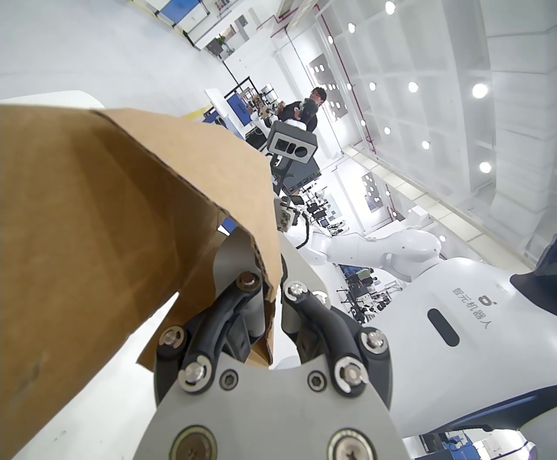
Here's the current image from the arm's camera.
- Need depth of pixel (223, 279) from the camera. Answer in feet.
- 0.3 ft
- please estimate depth for pixel (158, 34)
Answer in feet.
- 12.1 ft
- Of pixel (357, 151) and pixel (385, 238), which one is farther from the camera?
- Pixel (357, 151)
- When you look at this photo, can you tell me which of the two, pixel (350, 217) or pixel (195, 116), is positioned farther away from the camera that took it?
- Pixel (350, 217)
- camera to pixel (67, 36) distance pls
Answer in feet.
- 4.9 ft
